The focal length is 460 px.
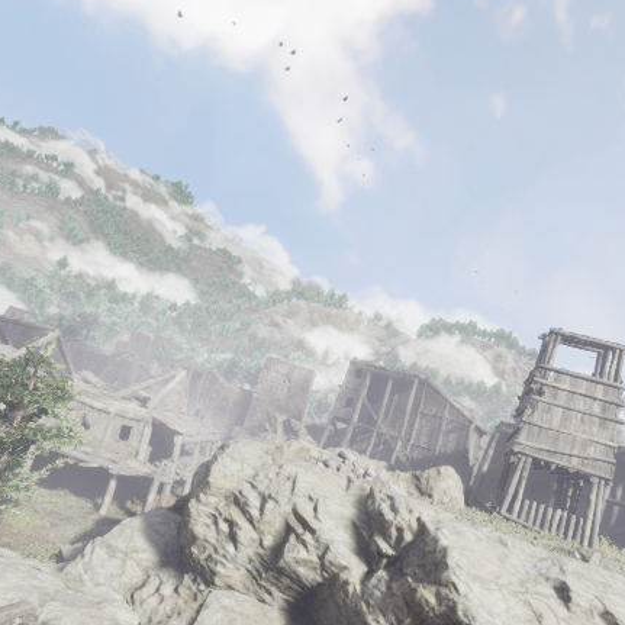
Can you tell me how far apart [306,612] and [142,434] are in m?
18.5

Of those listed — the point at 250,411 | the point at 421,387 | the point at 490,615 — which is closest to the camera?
the point at 490,615

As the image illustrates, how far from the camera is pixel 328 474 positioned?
14346mm

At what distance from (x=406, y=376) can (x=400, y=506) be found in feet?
98.9

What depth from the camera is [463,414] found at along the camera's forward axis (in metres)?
37.6

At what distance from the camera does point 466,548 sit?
10357 mm

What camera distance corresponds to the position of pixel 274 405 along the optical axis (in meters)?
53.1

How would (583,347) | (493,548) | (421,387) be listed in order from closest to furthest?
1. (493,548)
2. (583,347)
3. (421,387)

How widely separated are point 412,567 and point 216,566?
5.47 metres

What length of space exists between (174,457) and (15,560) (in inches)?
532

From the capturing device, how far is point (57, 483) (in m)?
26.4

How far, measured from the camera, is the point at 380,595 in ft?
33.4

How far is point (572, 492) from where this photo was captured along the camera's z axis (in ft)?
64.9

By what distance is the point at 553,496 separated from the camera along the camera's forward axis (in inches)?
898

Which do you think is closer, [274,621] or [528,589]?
[528,589]

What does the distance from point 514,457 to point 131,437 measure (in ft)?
69.4

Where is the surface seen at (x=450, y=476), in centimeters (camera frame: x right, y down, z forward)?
(543, 655, 1721)

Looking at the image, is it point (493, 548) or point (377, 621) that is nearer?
point (377, 621)

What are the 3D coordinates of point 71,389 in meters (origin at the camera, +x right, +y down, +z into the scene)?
(-9.71, 3.33, 19.16)

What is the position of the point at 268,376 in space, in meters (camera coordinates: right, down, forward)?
(-4.96, 8.02, 54.26)

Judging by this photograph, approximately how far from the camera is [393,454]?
121ft

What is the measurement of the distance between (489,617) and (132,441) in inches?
921

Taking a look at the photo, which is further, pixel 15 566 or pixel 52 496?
pixel 52 496
